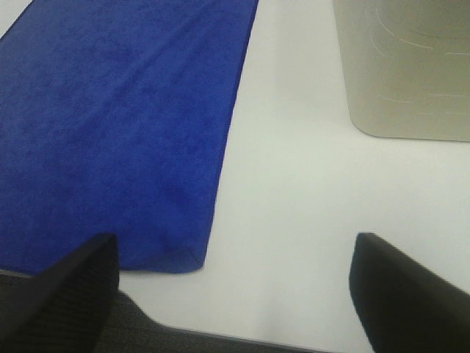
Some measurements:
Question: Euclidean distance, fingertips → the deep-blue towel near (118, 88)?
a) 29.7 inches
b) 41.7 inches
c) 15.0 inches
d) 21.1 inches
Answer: c) 15.0 inches

